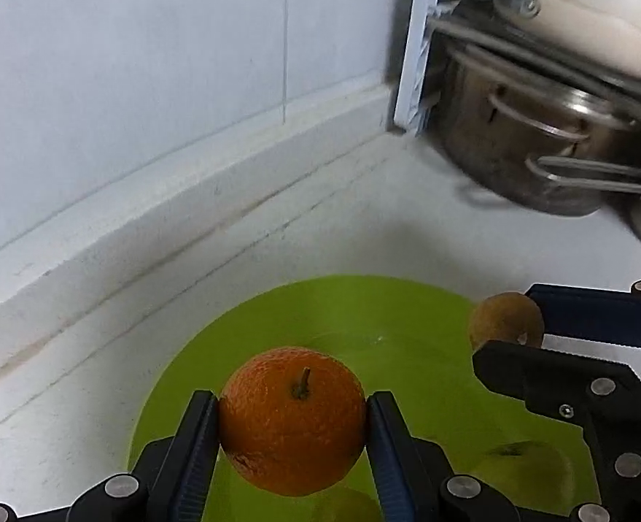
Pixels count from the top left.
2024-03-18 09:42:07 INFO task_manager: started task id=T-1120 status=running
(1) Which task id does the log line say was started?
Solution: T-1120
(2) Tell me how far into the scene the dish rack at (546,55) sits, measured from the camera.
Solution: 27.6 cm
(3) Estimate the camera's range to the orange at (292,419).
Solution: 9.9 cm
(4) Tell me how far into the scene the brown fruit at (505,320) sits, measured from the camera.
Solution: 14.0 cm
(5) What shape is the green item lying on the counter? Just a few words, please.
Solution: Round, like a disc.
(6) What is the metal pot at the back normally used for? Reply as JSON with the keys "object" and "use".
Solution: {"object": "metal pot", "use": "cooking food"}
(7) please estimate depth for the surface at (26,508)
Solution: 15.5 cm
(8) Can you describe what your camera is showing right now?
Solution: My gripper's dark fingers are on either side of an orange, above a round green plate or mat on a pale counter. A small brown fruit sits near the right-hand side of the green surface. Metal cookware is in a rack at the back, next to a pale tiled wall.
